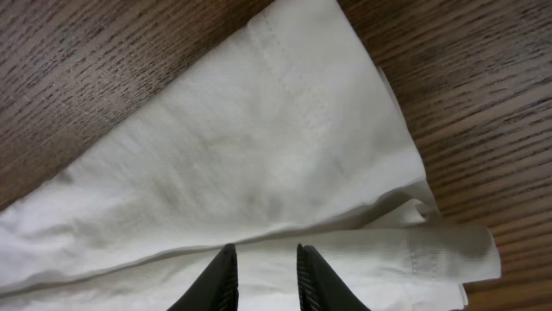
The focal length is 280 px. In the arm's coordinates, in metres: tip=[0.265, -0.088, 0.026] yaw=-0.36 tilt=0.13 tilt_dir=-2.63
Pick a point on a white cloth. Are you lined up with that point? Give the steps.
White cloth: pixel (267, 152)
Going straight down, the gripper lands at: (280, 196)
Offset right in the image ≈ -0.006 m
Offset up in the image ≈ 0.020 m
Image right, in the arm's axes = (cos(yaw), sin(yaw)) = (cos(-0.36), sin(-0.36)) = (0.936, -0.352)
Image up, in the arm's axes = (-sin(yaw), cos(yaw)) = (0.352, 0.936)
Move = offset right · image right + offset up · image up = -0.006 · (0.936, -0.352) + 0.020 · (0.352, 0.936) = (0.001, 0.021) m
Target = tip + move = (0.265, -0.088) + (0.001, 0.021) = (0.266, -0.067) m
Distance to move = √(0.001² + 0.021²) = 0.021 m
Lined up (within 0.02 m)? 0.021 ≥ 0.02, so no
